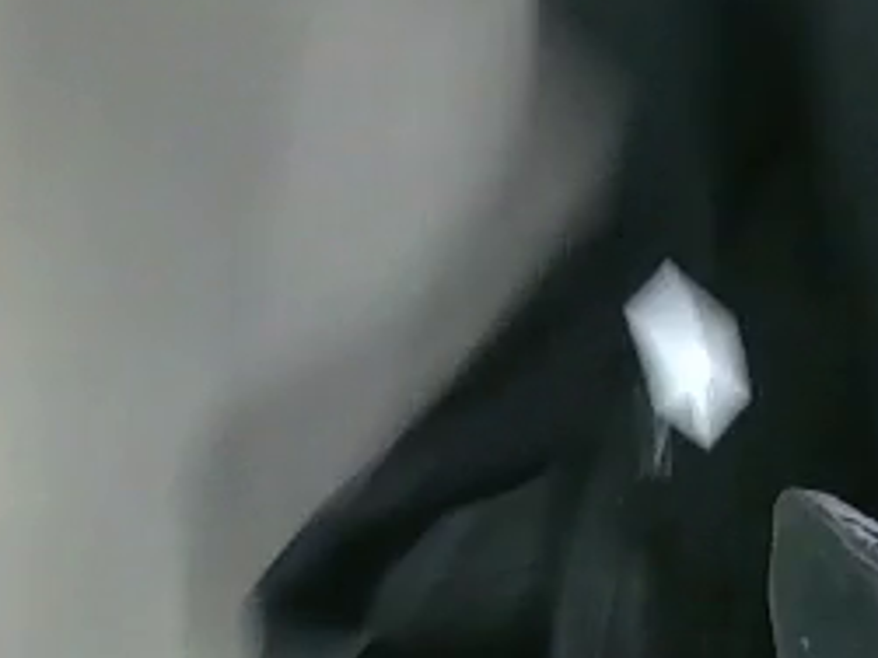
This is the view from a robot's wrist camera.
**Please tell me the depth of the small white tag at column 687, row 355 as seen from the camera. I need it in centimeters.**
roughly 27.5 cm

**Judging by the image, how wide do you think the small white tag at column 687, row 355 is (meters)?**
roughly 0.031 m

